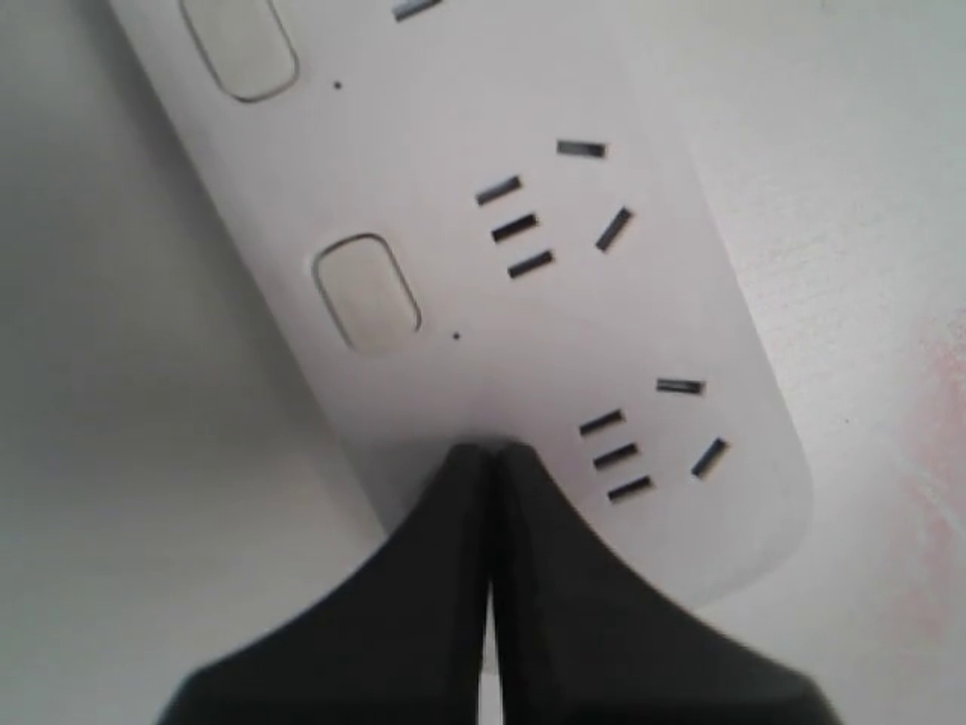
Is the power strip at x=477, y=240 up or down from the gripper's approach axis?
up
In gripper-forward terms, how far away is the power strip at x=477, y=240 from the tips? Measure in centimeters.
1.1 centimeters
